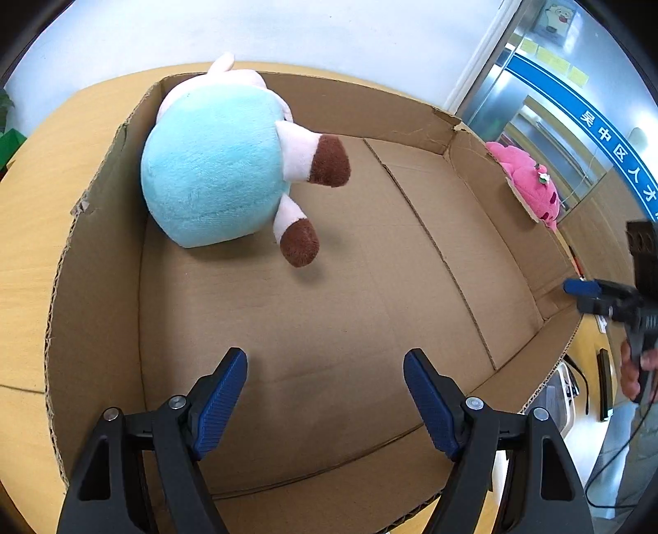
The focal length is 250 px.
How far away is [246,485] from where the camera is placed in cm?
9.9

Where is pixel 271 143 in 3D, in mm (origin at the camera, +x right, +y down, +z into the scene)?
(-25, -67, 104)

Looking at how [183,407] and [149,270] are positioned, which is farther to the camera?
[149,270]

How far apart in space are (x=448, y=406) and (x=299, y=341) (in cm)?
9.9

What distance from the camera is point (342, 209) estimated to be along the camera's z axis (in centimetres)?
22.1

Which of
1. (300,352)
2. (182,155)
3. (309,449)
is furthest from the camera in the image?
(300,352)

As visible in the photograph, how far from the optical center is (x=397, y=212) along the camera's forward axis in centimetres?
24.4

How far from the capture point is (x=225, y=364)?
0.311 feet

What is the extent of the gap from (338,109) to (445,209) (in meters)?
0.177

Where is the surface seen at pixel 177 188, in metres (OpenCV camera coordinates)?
(-0.070, -0.046, 0.100)

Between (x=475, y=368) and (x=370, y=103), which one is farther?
(x=370, y=103)

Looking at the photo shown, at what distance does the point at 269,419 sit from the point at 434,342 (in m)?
0.132

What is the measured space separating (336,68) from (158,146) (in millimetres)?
771

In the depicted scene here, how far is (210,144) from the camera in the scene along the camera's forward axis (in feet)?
0.309

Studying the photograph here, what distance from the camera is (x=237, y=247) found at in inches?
6.64

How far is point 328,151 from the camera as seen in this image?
0.355 ft

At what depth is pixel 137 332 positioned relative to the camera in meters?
0.117

